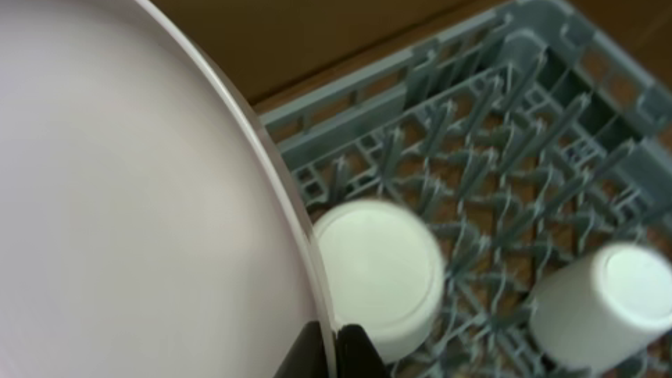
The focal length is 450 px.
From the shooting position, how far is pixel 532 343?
36.0 centimetres

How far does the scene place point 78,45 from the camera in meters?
0.113

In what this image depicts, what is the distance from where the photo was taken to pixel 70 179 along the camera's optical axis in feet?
0.404

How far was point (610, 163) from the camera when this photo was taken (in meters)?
0.404

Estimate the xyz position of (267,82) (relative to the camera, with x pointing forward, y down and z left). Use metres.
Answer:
(0.455, -0.108, 0.070)

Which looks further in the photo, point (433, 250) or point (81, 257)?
point (433, 250)

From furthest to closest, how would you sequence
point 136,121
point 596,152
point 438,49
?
point 596,152 → point 438,49 → point 136,121

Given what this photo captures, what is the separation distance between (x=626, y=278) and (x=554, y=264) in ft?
0.383

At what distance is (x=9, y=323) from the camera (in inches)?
5.36

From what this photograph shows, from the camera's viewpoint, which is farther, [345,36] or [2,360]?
[345,36]

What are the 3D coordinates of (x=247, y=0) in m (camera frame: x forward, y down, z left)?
(0.368, -0.155, 0.073)

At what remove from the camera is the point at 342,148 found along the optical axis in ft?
1.409

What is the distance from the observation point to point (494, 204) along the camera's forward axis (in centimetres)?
41.7

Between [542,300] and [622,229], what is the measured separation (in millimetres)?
136

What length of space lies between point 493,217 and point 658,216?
156mm

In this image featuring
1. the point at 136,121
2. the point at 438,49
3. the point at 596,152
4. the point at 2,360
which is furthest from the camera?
the point at 596,152

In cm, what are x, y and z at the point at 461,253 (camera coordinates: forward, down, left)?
(39.0, 5.6, -10.8)

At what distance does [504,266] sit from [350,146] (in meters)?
0.176

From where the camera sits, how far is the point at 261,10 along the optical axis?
0.385 m

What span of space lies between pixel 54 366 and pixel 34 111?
0.075 m

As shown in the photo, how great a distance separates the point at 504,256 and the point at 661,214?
158mm

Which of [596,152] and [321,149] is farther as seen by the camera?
[596,152]

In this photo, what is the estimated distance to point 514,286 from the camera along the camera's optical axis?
386mm
